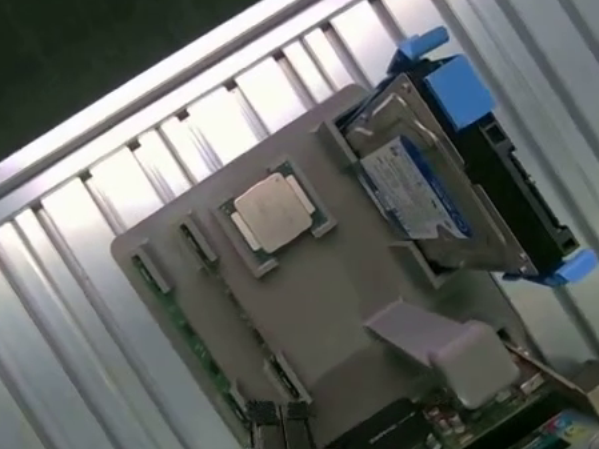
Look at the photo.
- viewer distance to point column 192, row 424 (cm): 35.3
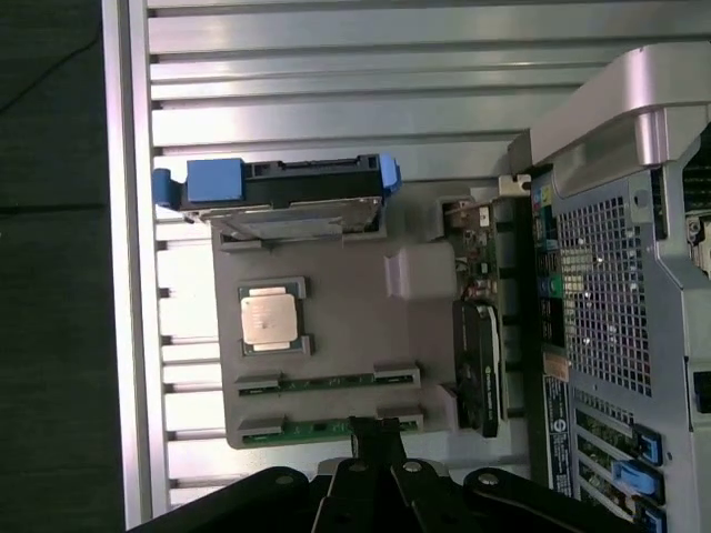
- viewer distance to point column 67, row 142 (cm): 120.4
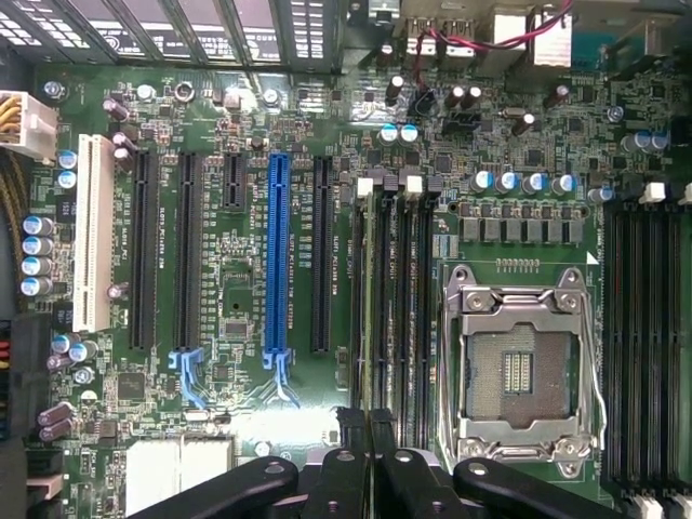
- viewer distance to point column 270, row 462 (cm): 9.7
